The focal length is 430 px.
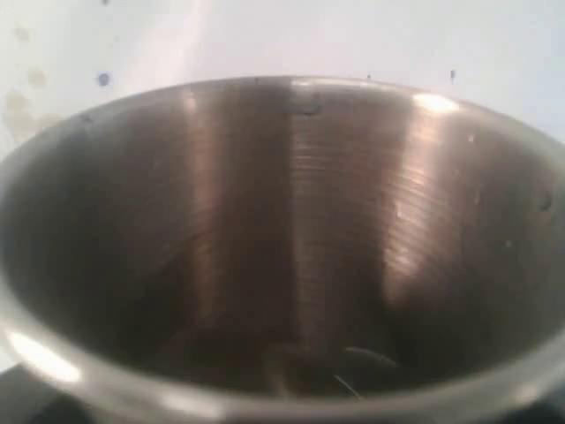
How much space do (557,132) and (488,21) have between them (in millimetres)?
164

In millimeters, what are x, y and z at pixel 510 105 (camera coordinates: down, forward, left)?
(-89, 450, -235)

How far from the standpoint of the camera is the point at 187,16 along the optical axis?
0.34 metres

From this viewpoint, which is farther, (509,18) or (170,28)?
(509,18)

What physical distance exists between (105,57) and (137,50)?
0.080ft

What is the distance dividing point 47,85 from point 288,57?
0.19 metres

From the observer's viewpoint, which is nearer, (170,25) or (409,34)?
(170,25)

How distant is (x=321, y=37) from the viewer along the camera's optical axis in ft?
1.22

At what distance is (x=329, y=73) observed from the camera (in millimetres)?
389

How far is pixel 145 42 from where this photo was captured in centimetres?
33.9

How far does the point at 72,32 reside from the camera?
1.061 feet

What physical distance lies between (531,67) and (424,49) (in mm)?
122

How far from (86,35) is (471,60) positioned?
13.32 inches

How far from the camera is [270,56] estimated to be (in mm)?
369

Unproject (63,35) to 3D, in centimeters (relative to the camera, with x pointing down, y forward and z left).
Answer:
(-11.5, 32.3, 16.0)

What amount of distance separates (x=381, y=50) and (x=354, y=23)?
1.47 inches

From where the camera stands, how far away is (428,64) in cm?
40.9

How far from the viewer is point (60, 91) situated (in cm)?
33.9

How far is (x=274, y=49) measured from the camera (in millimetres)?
367

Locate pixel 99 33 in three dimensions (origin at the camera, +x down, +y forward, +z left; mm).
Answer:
(-119, 328, 136)

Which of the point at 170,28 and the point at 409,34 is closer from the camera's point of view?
the point at 170,28
